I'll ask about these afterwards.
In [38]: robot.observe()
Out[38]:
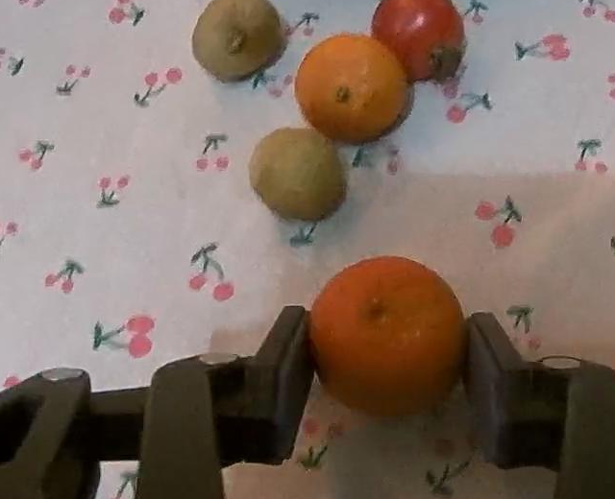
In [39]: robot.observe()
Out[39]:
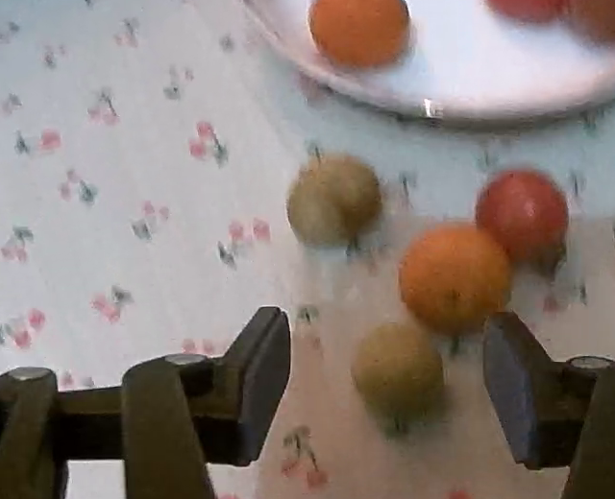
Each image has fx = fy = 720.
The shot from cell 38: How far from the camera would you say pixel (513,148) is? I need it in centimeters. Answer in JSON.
{"answer_cm": 20.2}
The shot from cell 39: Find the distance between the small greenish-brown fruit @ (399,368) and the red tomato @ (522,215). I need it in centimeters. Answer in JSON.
{"answer_cm": 5.8}
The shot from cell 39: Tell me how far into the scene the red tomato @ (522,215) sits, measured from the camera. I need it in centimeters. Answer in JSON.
{"answer_cm": 20.0}
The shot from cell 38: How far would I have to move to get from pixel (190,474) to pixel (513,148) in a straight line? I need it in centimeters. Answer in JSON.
{"answer_cm": 15.6}
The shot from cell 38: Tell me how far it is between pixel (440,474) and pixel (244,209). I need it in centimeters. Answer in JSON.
{"answer_cm": 9.2}
